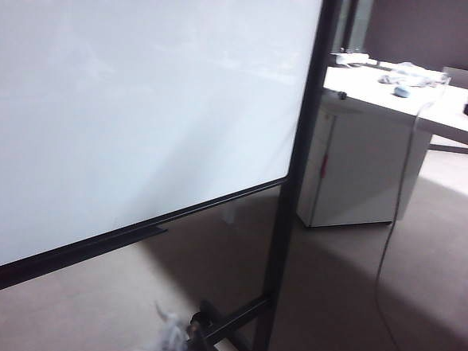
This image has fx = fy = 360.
Q1. Determine whether the whiteboard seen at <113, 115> is within 0.2 m of the end-effector fingertips. (Y/N)
A1. N.

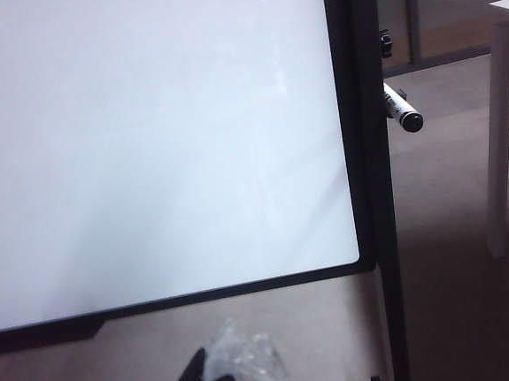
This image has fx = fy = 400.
Q2. Determine whether the whiteboard seen at <154, 150> is within 0.16 m of the end-effector fingertips. (Y/N)
A2. N.

